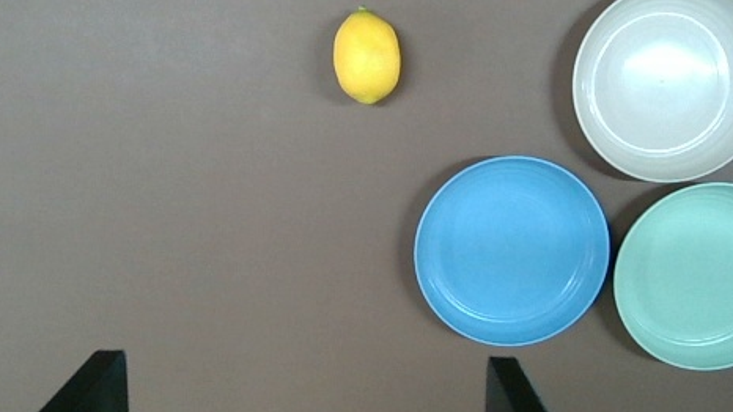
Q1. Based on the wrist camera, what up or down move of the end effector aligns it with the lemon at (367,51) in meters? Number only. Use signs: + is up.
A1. 0.124

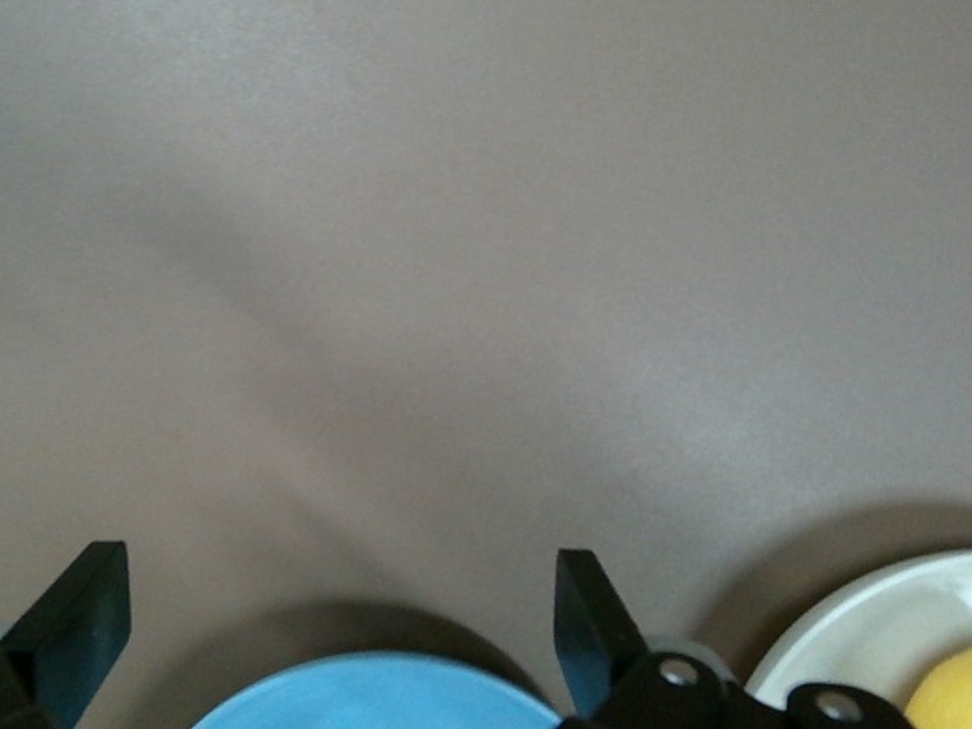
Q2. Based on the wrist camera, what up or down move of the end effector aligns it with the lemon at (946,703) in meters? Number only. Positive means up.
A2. -0.092

